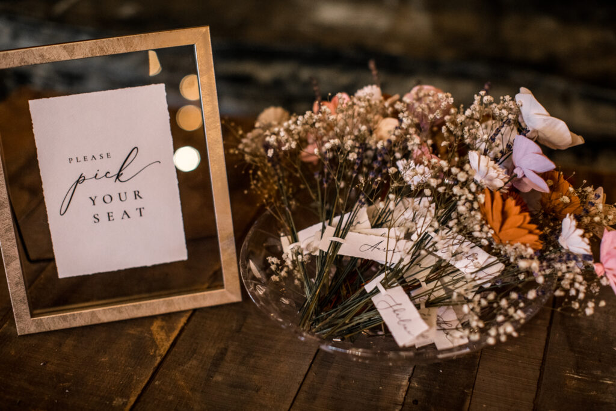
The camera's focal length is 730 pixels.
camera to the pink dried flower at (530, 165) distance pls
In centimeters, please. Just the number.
64.6

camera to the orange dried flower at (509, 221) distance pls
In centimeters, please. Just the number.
61.8

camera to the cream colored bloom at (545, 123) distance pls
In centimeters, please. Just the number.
66.9

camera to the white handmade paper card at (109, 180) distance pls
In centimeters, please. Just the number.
72.1

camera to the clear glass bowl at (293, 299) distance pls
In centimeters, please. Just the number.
70.0

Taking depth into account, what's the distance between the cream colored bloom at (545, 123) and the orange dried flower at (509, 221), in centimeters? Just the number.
11.3

